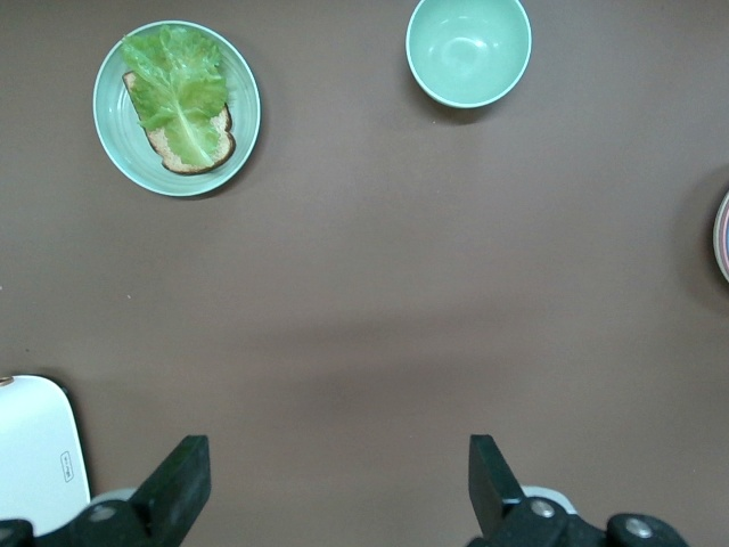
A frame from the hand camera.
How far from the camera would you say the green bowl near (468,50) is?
0.513 metres
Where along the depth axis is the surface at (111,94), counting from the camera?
0.529 metres
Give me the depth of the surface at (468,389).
0.573 metres
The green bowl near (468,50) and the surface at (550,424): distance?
0.478 metres
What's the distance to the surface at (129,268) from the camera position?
0.570 metres
